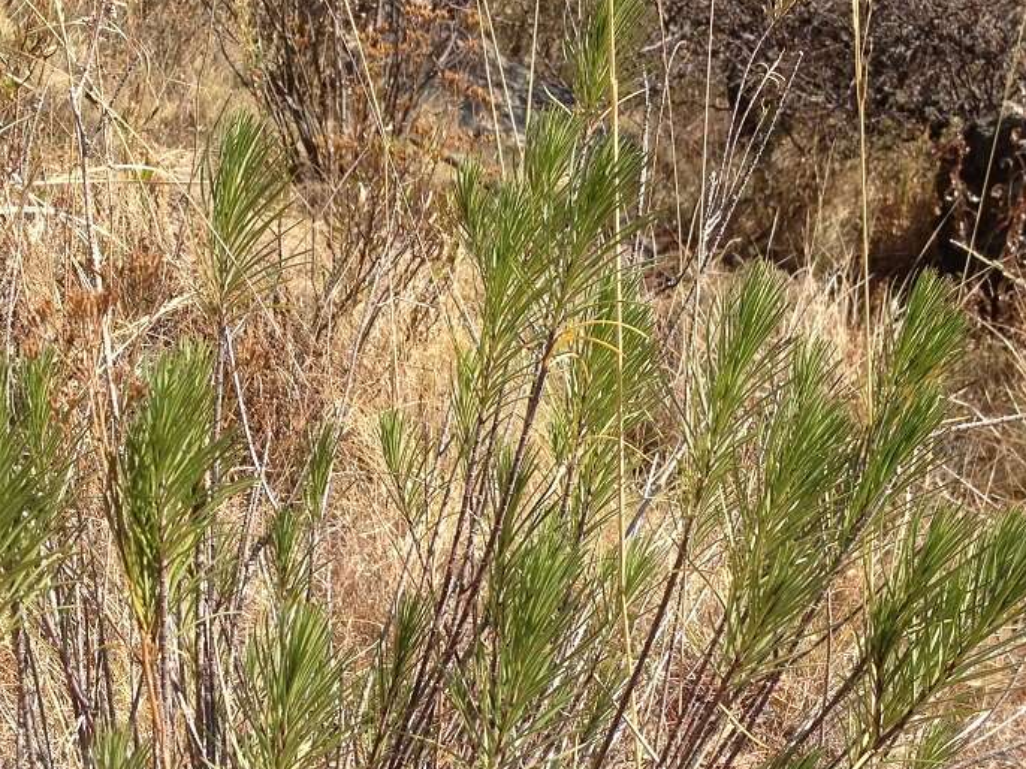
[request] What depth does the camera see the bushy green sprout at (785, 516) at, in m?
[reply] 1.218m.
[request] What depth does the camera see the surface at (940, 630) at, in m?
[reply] 1.177m.
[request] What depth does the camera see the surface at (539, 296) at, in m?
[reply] 1.221m.
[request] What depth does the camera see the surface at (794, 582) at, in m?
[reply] 1.223m.
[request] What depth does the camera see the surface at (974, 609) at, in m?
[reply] 1.159m.
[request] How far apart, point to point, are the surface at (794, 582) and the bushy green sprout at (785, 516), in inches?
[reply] 1.4in.
